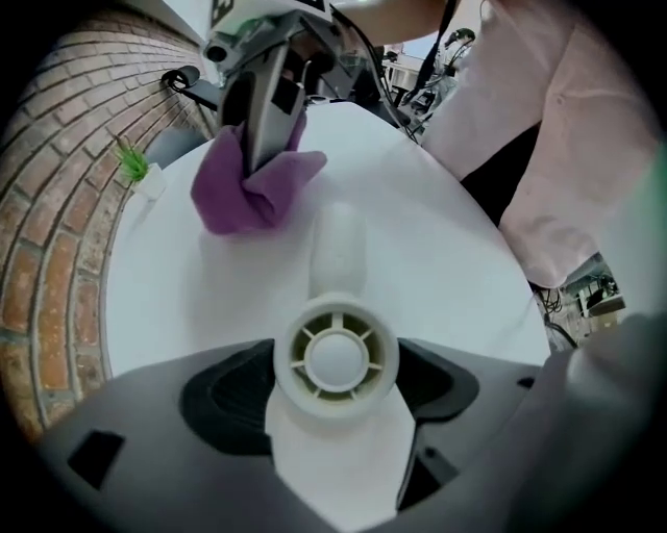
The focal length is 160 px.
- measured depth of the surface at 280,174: 3.7 inches
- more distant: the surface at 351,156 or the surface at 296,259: the surface at 351,156
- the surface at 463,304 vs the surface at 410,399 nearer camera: the surface at 410,399
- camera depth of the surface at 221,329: 4.5 inches
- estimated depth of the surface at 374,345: 3.8 inches
